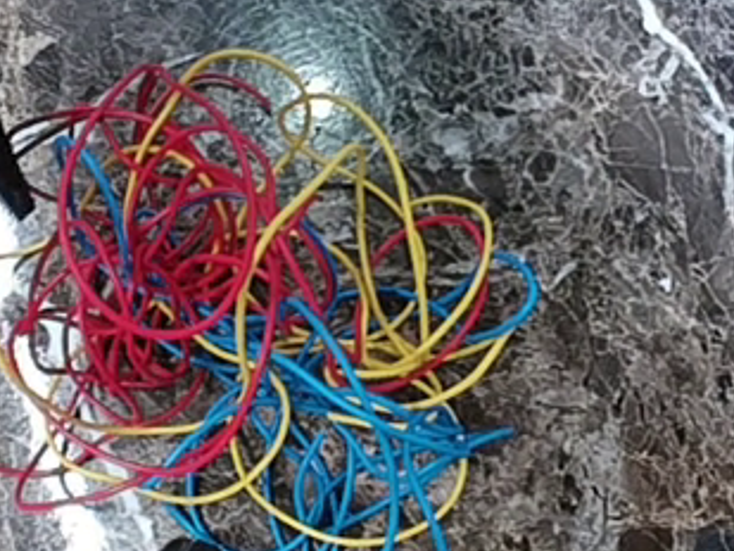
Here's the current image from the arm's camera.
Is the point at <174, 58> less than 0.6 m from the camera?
Yes.

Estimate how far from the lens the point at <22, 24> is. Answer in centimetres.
Roughly 26.6 cm.

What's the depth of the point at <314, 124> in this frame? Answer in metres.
Roughly 0.250 m.

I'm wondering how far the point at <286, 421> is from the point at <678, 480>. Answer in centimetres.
Roughly 11.1 cm.

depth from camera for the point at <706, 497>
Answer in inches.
Roughly 8.4 in.

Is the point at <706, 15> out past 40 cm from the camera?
No.

